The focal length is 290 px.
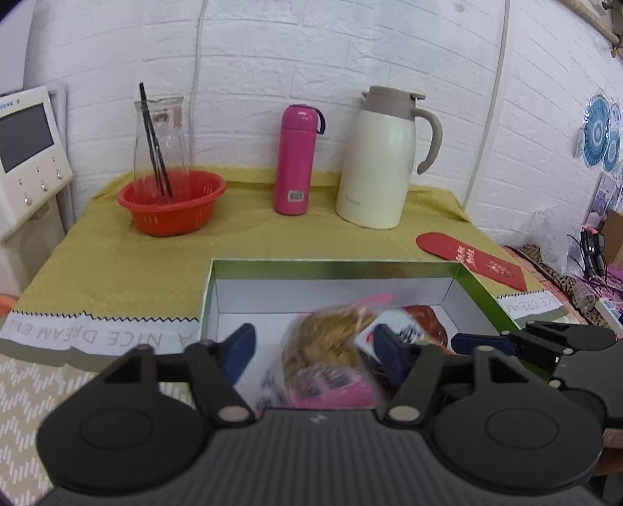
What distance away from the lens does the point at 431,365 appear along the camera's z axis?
3.22 inches

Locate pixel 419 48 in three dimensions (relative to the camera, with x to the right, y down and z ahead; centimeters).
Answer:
(20.4, -43.9, 46.0)

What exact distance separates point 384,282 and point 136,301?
280 millimetres

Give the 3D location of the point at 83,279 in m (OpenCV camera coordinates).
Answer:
(-0.310, 0.027, 0.284)

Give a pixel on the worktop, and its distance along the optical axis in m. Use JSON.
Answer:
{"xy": [136, 264], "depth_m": 0.332}

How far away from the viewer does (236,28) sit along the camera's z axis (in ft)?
1.243

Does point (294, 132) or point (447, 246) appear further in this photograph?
point (447, 246)

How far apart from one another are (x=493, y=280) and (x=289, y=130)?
42.9 cm

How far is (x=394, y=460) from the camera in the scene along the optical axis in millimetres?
45

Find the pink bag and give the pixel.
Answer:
[326,350]

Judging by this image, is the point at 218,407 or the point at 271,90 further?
the point at 271,90

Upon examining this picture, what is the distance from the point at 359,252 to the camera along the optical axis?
0.452m

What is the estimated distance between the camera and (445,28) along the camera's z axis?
437mm

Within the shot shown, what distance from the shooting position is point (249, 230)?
452 mm

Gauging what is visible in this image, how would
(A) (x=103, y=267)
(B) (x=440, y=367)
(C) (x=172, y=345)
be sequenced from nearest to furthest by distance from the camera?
(B) (x=440, y=367) → (C) (x=172, y=345) → (A) (x=103, y=267)

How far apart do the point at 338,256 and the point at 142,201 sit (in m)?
0.324

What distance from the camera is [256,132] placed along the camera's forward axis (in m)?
0.504

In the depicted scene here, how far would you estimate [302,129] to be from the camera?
0.451 metres

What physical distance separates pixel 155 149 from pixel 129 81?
0.205m
